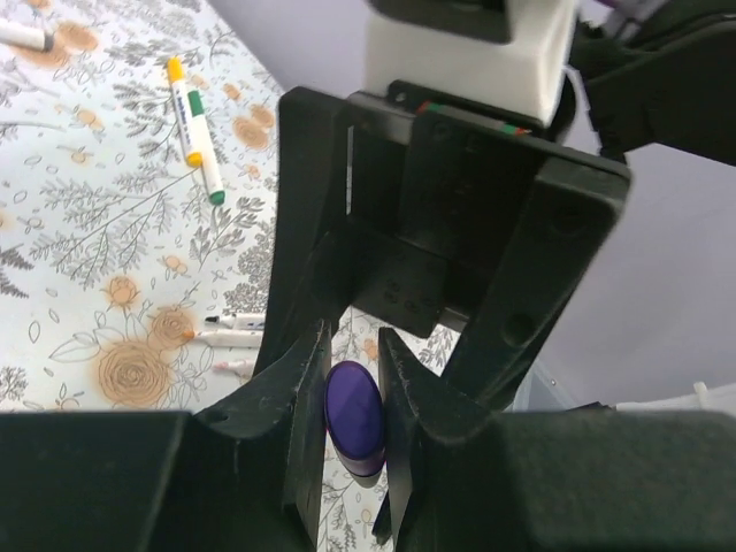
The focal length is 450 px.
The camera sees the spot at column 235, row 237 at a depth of 378 millimetres.
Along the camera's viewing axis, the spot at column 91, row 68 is 361 millimetres out.
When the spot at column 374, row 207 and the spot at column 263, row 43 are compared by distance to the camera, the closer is the spot at column 374, row 207.
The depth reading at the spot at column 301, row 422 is 71 millimetres.
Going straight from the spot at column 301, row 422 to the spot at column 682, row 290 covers 610 millimetres.
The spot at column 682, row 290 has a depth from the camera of 534 millimetres.
